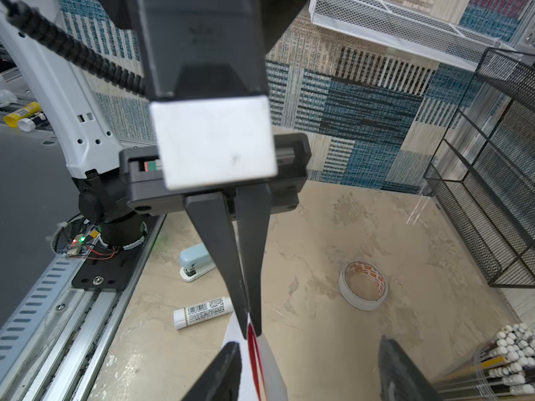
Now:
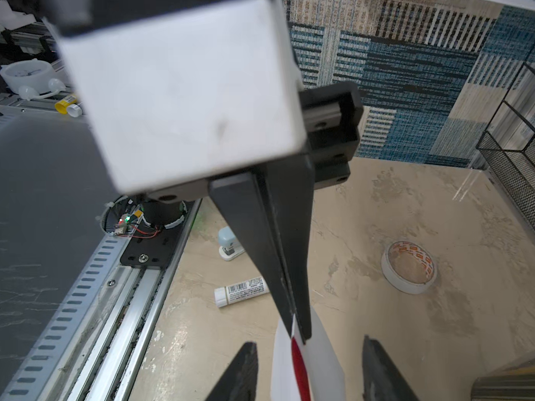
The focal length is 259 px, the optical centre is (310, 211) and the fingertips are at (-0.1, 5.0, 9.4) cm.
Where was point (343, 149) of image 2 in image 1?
[294, 182]
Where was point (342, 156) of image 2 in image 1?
[293, 188]
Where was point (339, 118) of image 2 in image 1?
[292, 159]
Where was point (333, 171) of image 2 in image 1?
[285, 199]
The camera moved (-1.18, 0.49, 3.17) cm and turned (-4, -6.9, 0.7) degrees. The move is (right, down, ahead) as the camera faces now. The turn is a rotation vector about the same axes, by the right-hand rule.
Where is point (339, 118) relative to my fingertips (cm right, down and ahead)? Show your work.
In image 1: (292, 159)
Lens distortion: small, but non-square pixels can throw off triangulation
Depth ≈ 12.3 cm
Right of the camera ≈ 1.4 cm
Down from the camera ≈ -4.1 cm
Offset = (right, down, depth) - fingertips = (1.4, -4.1, 12.3) - (-0.1, 5.0, 9.4) = (1.5, -9.1, 2.9) cm
Between the fingers? no
